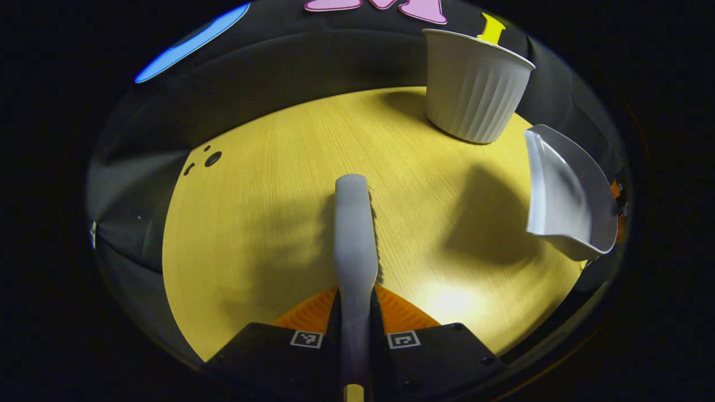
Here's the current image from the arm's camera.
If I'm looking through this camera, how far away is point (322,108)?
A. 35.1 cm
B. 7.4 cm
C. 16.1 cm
A.
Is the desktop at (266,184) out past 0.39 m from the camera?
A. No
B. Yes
A.
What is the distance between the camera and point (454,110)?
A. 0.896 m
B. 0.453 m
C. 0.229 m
C.
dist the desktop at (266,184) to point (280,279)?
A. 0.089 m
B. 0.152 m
B.
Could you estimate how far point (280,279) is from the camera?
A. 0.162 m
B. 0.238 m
A.
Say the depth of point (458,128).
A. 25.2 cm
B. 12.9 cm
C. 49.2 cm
A.
